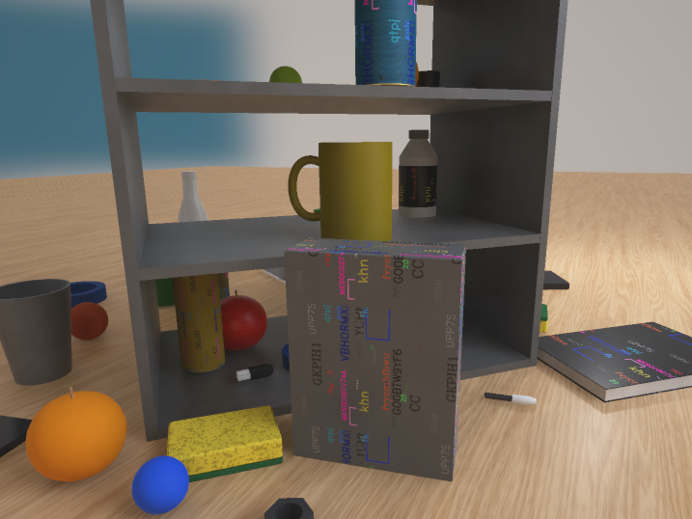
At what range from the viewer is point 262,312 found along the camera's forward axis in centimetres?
67.2

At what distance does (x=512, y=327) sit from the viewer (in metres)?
0.663

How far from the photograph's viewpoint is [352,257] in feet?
1.314

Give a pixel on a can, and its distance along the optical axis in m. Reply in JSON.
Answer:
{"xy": [199, 323], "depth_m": 0.588}

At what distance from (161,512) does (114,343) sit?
41.3cm

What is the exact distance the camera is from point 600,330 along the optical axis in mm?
709

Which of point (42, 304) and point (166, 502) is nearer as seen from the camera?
point (166, 502)

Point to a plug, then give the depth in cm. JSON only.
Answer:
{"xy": [255, 372], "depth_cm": 58.7}

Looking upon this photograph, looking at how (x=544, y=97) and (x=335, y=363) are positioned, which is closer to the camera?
(x=335, y=363)

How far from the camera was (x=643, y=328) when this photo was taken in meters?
0.714

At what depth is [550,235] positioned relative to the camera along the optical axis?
1517mm

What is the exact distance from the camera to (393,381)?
0.415 meters

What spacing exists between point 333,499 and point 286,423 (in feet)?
0.412

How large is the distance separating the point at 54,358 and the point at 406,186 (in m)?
0.522

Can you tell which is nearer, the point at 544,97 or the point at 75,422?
the point at 75,422

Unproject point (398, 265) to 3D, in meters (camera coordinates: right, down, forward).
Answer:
(0.042, 0.005, 0.391)

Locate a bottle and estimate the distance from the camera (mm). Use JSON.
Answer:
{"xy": [418, 177], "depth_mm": 727}

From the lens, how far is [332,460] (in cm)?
45.1

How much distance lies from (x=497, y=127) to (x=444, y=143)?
0.139 metres

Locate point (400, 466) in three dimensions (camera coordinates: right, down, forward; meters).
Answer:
(0.048, 0.183, 0.432)
